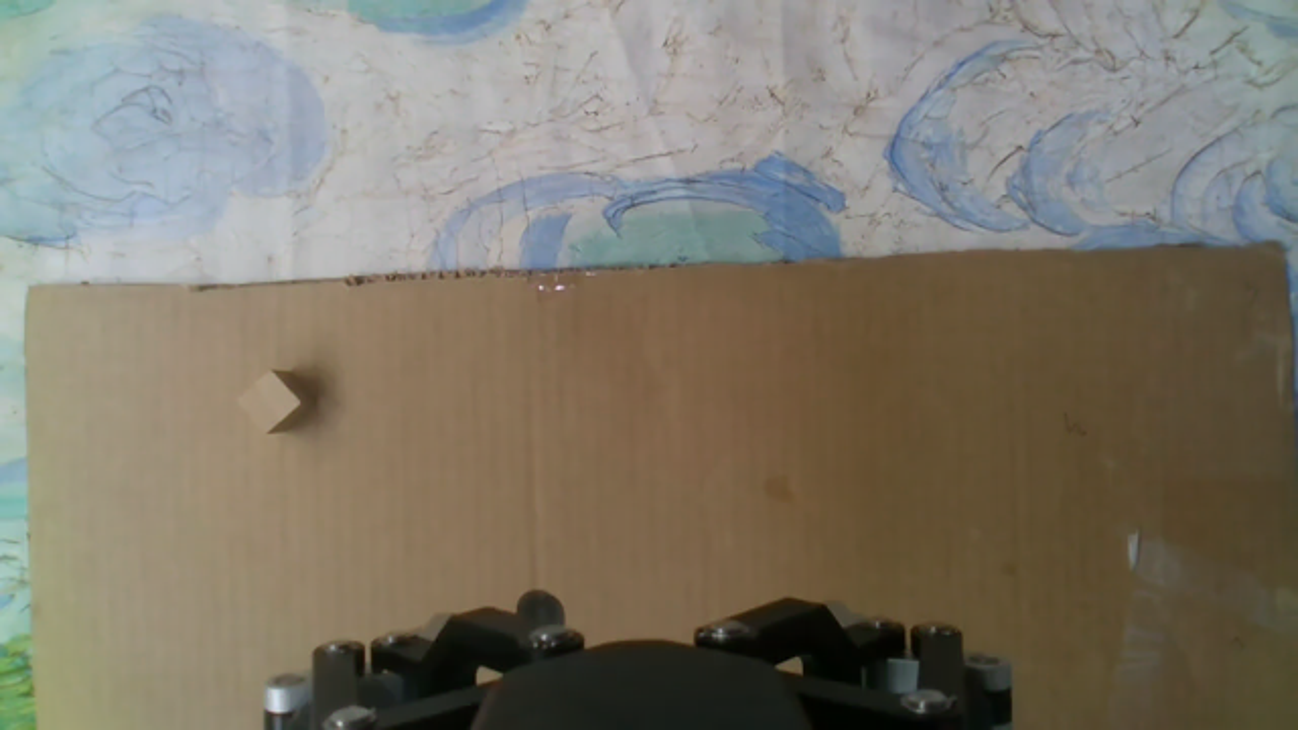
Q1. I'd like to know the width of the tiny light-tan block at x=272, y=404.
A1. 2.3 cm

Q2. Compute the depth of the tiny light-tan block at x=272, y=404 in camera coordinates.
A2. 40.0 cm

